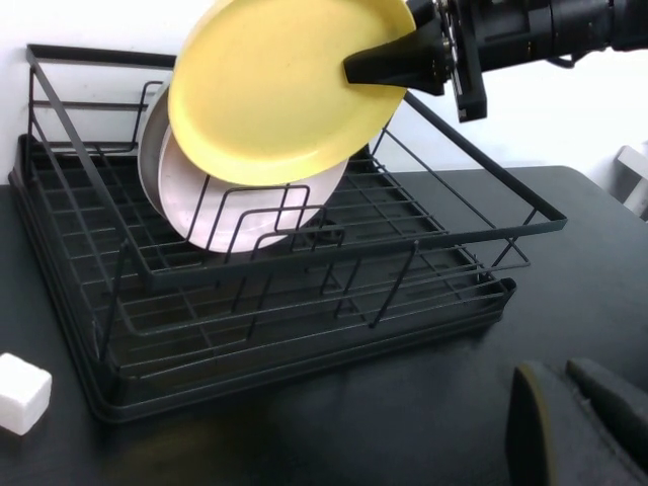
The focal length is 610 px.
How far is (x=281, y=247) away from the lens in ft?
1.977

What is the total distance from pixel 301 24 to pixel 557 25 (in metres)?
0.170

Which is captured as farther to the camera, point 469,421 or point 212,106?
point 469,421

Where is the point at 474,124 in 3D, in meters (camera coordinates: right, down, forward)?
(0.234, -0.194, 0.932)

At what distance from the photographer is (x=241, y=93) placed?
0.442m

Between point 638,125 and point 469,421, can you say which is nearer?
point 469,421

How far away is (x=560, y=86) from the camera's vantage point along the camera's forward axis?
978 millimetres

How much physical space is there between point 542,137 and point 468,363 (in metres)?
0.605

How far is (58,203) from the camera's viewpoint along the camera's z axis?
1.810 ft

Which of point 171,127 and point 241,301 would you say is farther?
point 241,301

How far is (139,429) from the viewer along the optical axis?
413 mm

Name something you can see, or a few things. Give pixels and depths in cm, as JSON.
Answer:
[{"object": "grey plate", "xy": [153, 142], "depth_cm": 48.8}]

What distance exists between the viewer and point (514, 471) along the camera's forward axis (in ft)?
0.356

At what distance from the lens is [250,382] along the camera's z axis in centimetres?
46.9

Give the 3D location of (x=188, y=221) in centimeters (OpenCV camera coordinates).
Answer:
(-11.2, -2.6, 52.3)

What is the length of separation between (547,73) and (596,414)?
948 mm

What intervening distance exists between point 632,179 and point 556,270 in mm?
649

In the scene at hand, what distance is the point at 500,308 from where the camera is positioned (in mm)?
644
